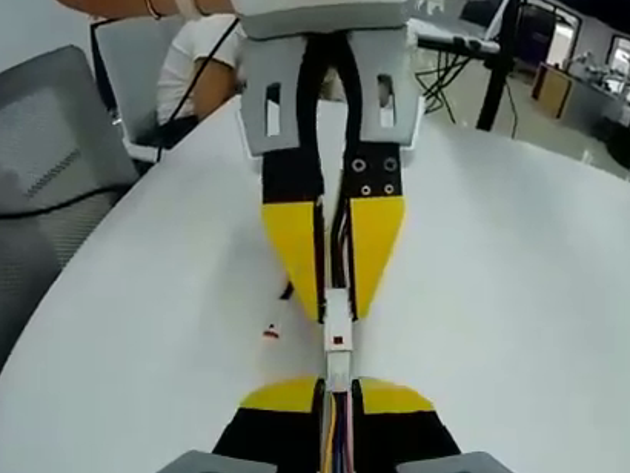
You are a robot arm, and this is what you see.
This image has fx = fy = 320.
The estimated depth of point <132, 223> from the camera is 10.1 inches.
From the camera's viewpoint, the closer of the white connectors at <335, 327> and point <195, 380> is the white connectors at <335, 327>.
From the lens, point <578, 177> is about 16.1 inches away.
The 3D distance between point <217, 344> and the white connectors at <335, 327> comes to 3.6 inches.
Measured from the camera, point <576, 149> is 101.0 inches away.
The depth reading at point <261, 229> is 10.3 inches.
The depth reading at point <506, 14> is 14.5 inches.
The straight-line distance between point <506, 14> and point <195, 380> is 24.4 inches.
